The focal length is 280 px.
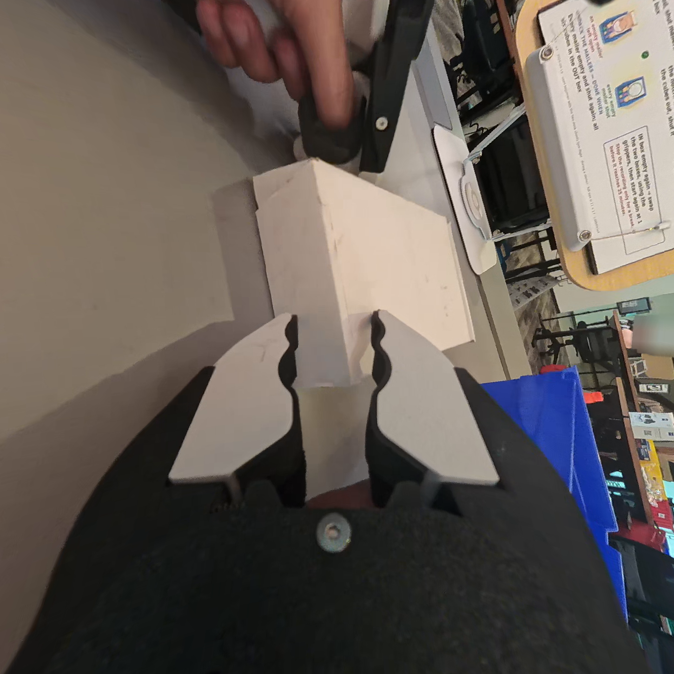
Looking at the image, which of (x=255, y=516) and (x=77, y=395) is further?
(x=77, y=395)

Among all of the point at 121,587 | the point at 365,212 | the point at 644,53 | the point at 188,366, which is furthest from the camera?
the point at 644,53

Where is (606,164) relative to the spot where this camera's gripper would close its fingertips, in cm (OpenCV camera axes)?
(29.8, -18.0, 16.9)

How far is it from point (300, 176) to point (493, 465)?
0.14m

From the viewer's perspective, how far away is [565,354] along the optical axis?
4.76m

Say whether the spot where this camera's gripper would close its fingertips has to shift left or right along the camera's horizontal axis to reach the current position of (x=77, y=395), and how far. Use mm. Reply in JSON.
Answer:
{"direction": "left", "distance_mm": 91}

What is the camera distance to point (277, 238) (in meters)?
0.15

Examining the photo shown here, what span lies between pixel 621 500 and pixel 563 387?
330.7 centimetres

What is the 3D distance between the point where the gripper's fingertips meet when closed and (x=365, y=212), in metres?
0.06

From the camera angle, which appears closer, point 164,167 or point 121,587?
point 121,587

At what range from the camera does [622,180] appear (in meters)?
0.31

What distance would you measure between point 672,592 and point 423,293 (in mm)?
3041

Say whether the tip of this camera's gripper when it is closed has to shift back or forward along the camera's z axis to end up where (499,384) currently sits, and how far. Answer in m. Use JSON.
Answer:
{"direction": "forward", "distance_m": 0.196}

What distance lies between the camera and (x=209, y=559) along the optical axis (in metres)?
0.05

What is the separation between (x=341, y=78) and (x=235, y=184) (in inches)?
2.92

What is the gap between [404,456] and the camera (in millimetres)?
66

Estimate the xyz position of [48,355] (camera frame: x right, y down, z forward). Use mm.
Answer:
(-98, 6, 96)

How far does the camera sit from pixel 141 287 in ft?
0.39

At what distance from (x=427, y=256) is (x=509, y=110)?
9.683 ft

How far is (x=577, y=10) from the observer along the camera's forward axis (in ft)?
0.95

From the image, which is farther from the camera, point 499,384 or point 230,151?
point 499,384

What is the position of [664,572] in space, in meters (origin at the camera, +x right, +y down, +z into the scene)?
(2.062, 1.485, 1.781)

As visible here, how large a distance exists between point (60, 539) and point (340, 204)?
0.17 metres

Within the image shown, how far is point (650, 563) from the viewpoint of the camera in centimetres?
183.0

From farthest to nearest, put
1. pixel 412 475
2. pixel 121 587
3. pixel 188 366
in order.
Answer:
pixel 188 366
pixel 412 475
pixel 121 587

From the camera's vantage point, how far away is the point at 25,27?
0.11 m

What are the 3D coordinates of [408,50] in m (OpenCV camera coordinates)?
(0.030, -0.121, 0.119)
